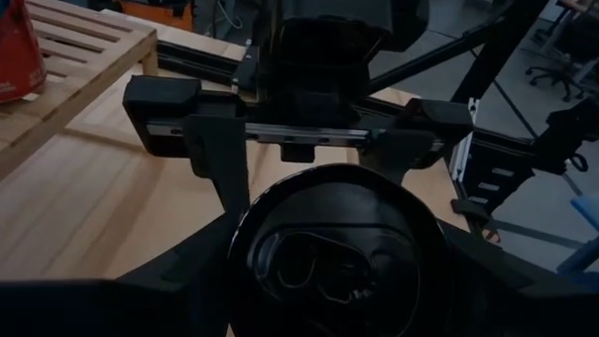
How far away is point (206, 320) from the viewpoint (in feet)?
0.23

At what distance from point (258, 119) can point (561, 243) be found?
7.994 ft

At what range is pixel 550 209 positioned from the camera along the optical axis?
2148mm

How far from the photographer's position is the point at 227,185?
152mm

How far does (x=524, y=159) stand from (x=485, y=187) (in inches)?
3.75

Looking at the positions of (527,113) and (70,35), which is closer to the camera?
(70,35)

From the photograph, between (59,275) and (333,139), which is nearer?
(333,139)

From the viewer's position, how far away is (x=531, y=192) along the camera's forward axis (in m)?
2.25

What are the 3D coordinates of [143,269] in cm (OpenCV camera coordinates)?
(-3.1, 2.0, 6.4)

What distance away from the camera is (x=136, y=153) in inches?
17.24

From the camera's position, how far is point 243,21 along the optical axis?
3.09m

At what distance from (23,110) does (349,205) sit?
0.24 m

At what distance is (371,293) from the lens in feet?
0.24

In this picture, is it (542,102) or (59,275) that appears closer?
(59,275)

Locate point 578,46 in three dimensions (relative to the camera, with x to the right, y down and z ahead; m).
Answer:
(3.418, -1.500, 3.869)

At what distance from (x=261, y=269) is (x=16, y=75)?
228 millimetres

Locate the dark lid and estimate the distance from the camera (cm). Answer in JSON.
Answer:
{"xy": [240, 251], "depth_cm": 7.8}

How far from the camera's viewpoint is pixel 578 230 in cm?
205.5
